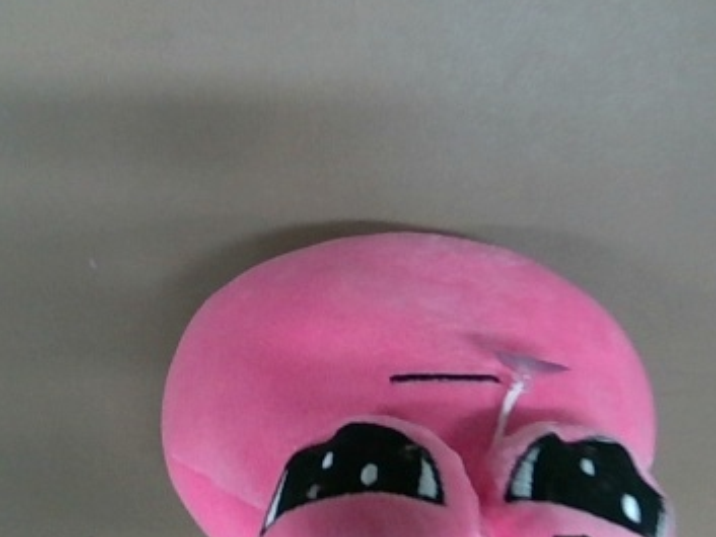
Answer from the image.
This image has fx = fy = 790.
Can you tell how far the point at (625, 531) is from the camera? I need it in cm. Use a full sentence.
The point at (625, 531) lies at roughly 19.9 cm from the camera.
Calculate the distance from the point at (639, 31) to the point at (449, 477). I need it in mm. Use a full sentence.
The point at (639, 31) and the point at (449, 477) are 224 mm apart.
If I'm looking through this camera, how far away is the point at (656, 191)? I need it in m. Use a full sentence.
Seen from the camera, the point at (656, 191) lies at a depth of 0.348 m.
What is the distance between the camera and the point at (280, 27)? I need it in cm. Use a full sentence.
The estimated depth of the point at (280, 27) from the camera is 33.3 cm.
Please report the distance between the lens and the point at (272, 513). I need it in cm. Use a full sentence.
In camera coordinates, the point at (272, 513) has a depth of 20.6 cm.
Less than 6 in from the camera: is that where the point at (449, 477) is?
no
